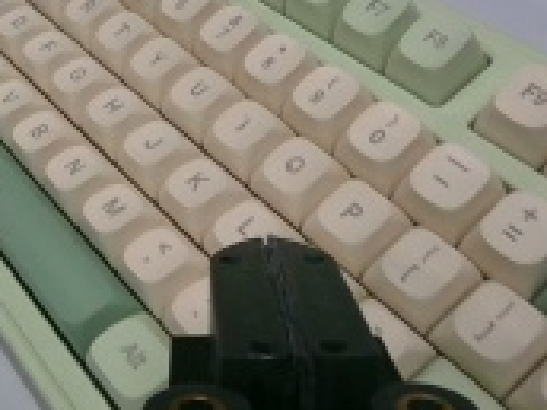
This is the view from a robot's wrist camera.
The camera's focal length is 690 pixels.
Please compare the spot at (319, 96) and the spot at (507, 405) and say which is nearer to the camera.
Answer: The spot at (507, 405) is the nearer one.
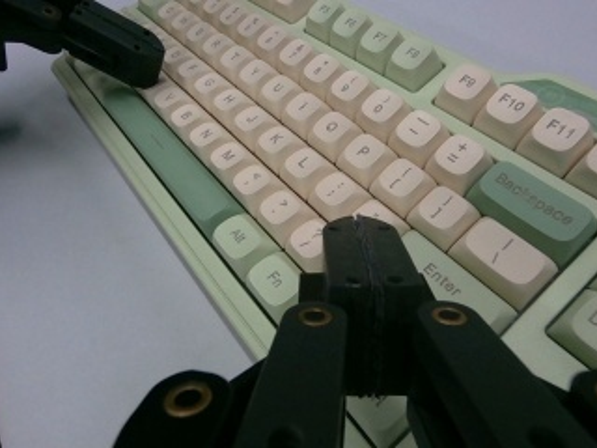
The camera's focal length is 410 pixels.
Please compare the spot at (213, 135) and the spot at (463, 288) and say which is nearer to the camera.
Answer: The spot at (463, 288) is the nearer one.
